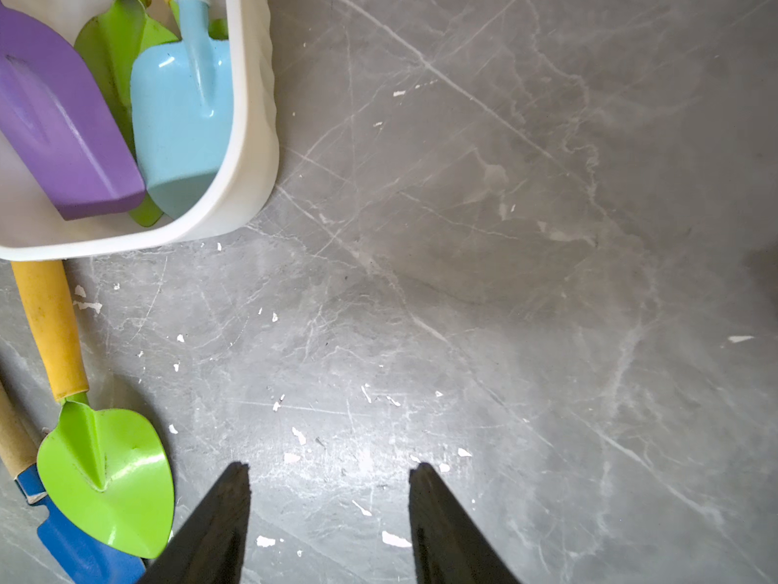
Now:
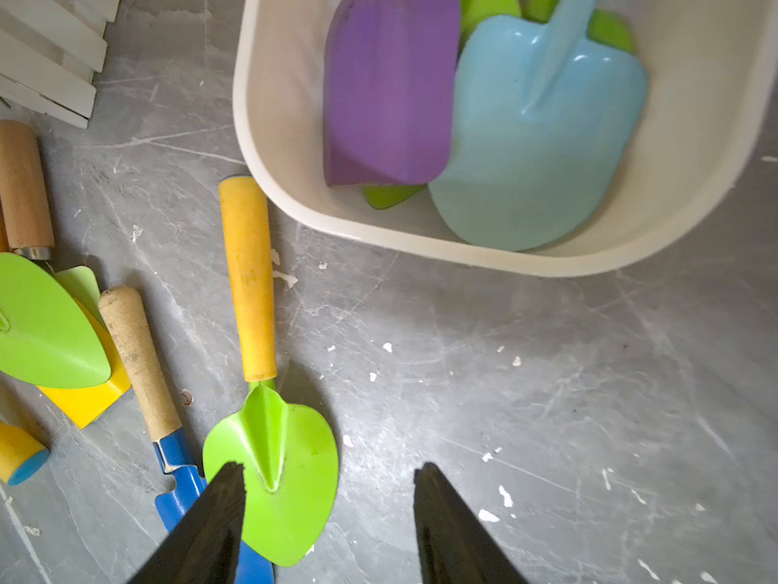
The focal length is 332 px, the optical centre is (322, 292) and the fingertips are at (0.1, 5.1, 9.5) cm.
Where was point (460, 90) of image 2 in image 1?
[141, 118]
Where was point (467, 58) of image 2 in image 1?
[137, 91]
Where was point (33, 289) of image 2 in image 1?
out of view
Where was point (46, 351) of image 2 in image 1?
out of view
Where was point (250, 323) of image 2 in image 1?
[47, 352]
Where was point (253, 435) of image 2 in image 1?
[73, 446]
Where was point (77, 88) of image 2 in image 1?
out of view
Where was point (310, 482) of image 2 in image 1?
[137, 473]
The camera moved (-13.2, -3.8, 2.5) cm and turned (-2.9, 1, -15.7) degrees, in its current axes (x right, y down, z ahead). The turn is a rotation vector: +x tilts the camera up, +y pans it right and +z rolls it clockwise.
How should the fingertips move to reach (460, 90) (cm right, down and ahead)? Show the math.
Match in image 1: (141, 118)
Lens distortion: small
Corrected for the turn = (141, 118) rotated by (2.9, -1, 15.7) degrees = (186, 49)
Shift in x = 186 - 460 = -274 px
Pixels from centre = 186 - 322 = -136 px
Depth = (focal length × move right - pixels from centre × move ahead) / shift = (332 × (-13.2) - (-136) × 2.5) / (-274) = (-4382.4 - (-340)) / (-274) = -4042.4 / (-274) = 14.8 cm
Right of the camera ≈ 6.1 cm
Down from the camera ≈ -8.4 cm
Offset = (right, down, depth) - fingertips = (6.1, -8.4, 14.8) - (0.1, 5.1, 9.5) = (6.0, -13.5, 5.3) cm
If I closed now, would that point be between the fingertips? no
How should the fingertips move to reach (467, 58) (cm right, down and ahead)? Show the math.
Match in image 1: (137, 91)
Lens distortion: small
Corrected for the turn = (137, 91) rotated by (2.9, -1, 15.7) degrees = (189, 20)
Shift in x = 189 - 467 = -278 px
Pixels from centre = 189 - 322 = -133 px
Depth = (focal length × move right - pixels from centre × move ahead) / shift = (332 × (-13.2) - (-133) × 2.5) / (-278) = (-4382.4 - (-332.5)) / (-278) = -4049.9 / (-278) = 14.6 cm
Right of the camera ≈ 6.4 cm
Down from the camera ≈ -9.6 cm
Offset = (right, down, depth) - fingertips = (6.4, -9.6, 14.6) - (0.1, 5.1, 9.5) = (6.3, -14.7, 5.1) cm
If I closed now, would that point be between the fingertips? no
